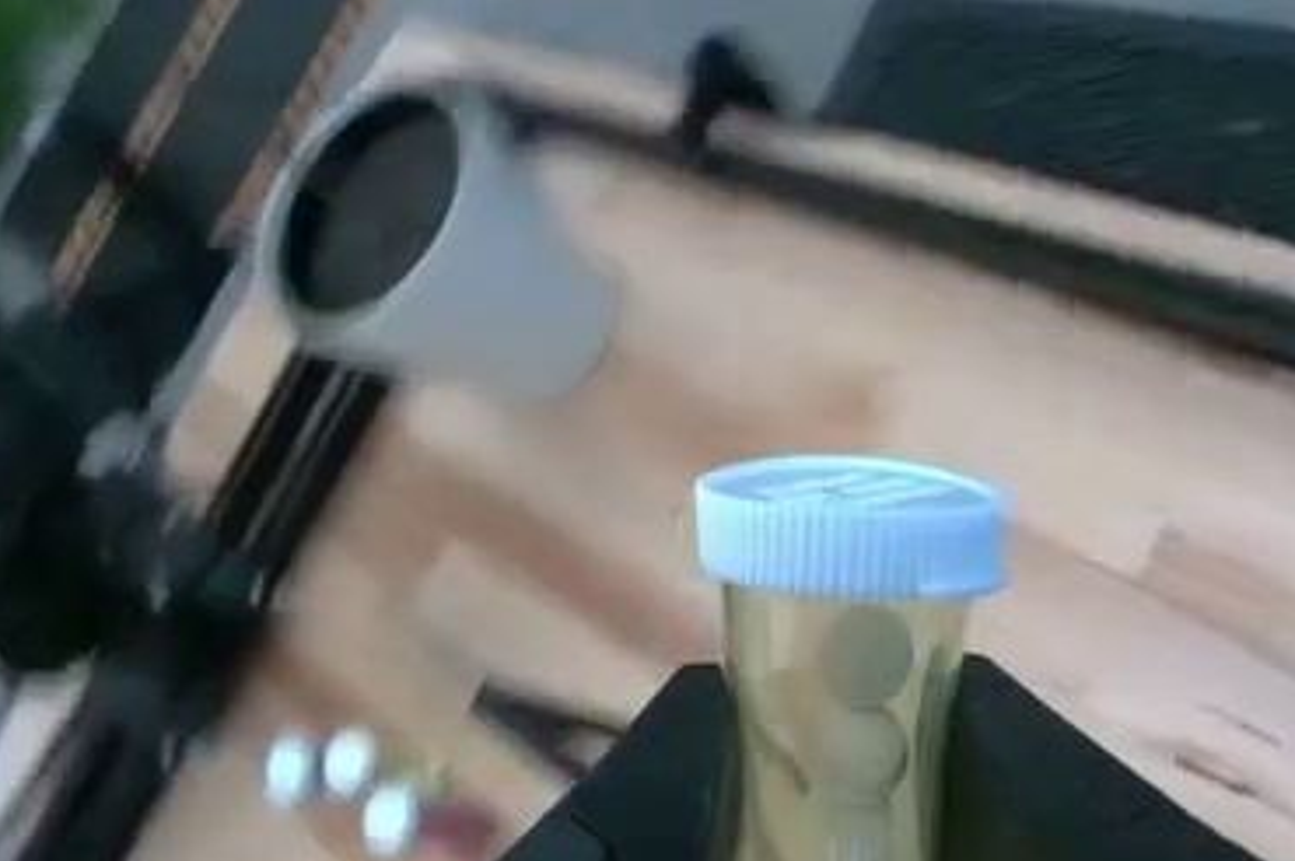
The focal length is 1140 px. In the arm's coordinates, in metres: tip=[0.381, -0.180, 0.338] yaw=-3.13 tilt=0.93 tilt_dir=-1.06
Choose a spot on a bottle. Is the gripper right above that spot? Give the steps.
Bottle: at (848, 775)
Where the gripper would land: (800, 712)
Error right in the picture ~ 0.010 m
Error up in the picture ~ -0.009 m
Picture right, in the arm's axes = (cos(yaw), sin(yaw)) = (cos(-3.13), sin(-3.13)) = (-1.000, -0.012)
Picture up, in the arm's axes = (-sin(yaw), cos(yaw)) = (0.012, -1.000)
Move = error right * picture right + error up * picture up = 0.010 * (-1.000, -0.012) + (-0.009) * (0.012, -1.000) = (-0.010, 0.009) m
Target = tip + move = (0.381, -0.180) + (-0.010, 0.009) = (0.371, -0.171) m
Length of the move = sqrt((-0.010)**2 + 0.009**2) = 0.013 m
Lined up (within 0.02 m)? 0.013 < 0.02, so yes
